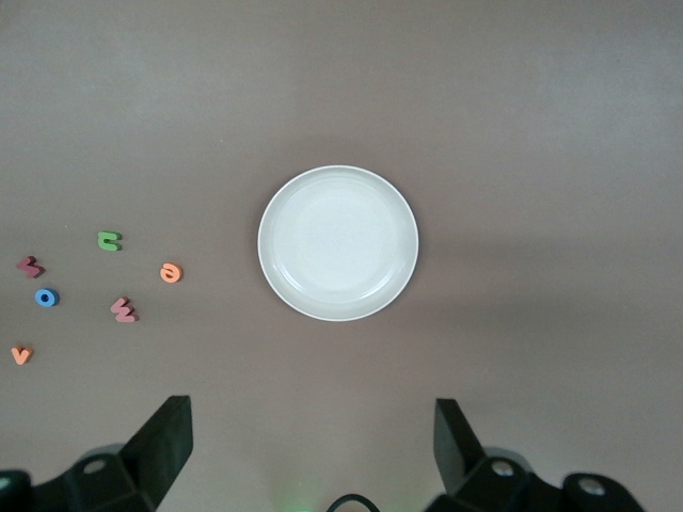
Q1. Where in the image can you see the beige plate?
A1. <337, 241>

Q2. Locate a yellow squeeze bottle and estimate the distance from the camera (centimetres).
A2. no yellow squeeze bottle in this image

